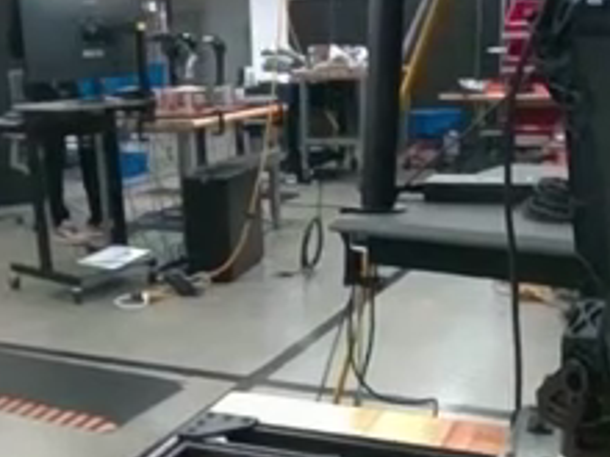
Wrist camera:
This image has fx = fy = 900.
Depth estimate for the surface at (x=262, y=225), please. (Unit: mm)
around 5106 millimeters

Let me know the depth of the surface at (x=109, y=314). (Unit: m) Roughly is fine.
around 4.22 meters

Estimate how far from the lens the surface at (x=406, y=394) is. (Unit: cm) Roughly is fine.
around 315 centimeters

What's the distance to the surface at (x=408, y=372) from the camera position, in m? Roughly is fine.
around 3.36 meters

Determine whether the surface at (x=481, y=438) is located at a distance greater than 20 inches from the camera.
yes

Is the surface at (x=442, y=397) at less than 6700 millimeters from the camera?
yes

